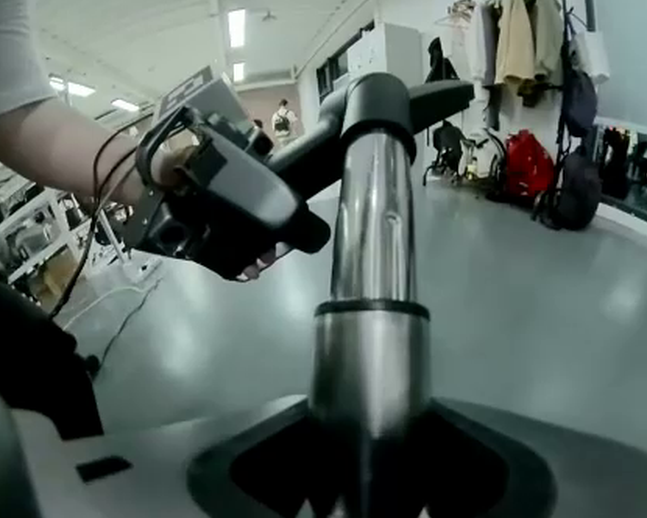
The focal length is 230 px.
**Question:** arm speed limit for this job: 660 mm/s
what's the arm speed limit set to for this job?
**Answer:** 660 mm/s

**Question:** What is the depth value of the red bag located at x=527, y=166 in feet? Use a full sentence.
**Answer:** From where the picture was taken, the red bag located at x=527, y=166 is about 3.3 ft away.

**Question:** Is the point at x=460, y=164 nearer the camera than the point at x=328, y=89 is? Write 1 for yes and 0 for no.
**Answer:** 1

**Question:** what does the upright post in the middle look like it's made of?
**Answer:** it looks like shiny polished metal.

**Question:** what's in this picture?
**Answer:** a shiny metal post with a dark arm on top stands in the foreground, with someone's hand holding a black device beside it in a big indoor room.

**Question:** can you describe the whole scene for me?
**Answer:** it's a bright indoor room with a smooth grey floor and ceiling lights, seen past a metal post up close. on the left a person's arm reaches in with a hand on a black device with cables, and there are shelves behind it. at the back right, clothes hang by the wall with bags below them, and someone is visible far off in the background.

